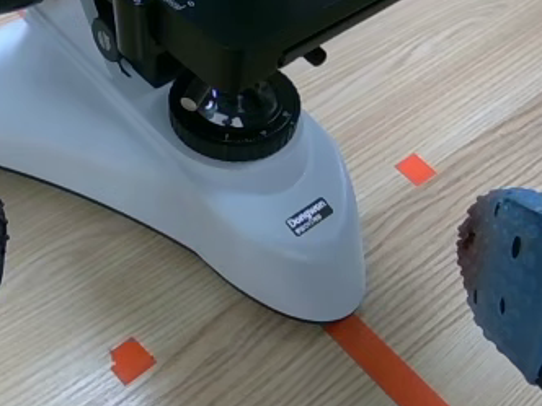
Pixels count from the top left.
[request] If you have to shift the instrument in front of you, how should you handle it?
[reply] Gently, keeping off the lens
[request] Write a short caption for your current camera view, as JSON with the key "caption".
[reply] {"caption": "The base of a white and black microscope on a wood-grain surface marked with orange-red tape"}
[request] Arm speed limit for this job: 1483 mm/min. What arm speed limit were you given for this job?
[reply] 1483 mm/min
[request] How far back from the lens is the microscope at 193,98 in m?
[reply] 0.308 meters
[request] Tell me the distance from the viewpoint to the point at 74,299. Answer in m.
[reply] 0.331 meters
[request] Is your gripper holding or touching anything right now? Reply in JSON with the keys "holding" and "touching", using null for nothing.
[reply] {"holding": null, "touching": null}
